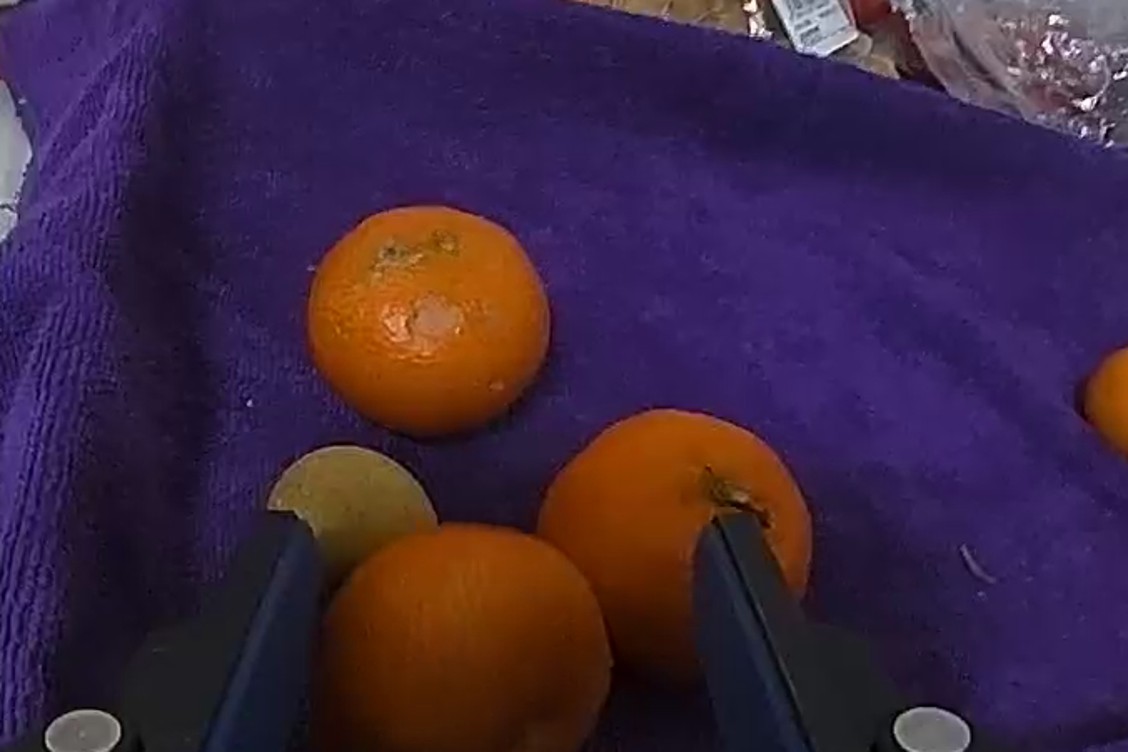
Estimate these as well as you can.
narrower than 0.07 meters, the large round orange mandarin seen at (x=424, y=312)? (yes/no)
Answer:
Yes
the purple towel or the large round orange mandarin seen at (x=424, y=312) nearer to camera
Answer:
The large round orange mandarin is closest.
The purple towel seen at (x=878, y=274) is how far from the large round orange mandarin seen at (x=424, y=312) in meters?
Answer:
approx 0.150 meters
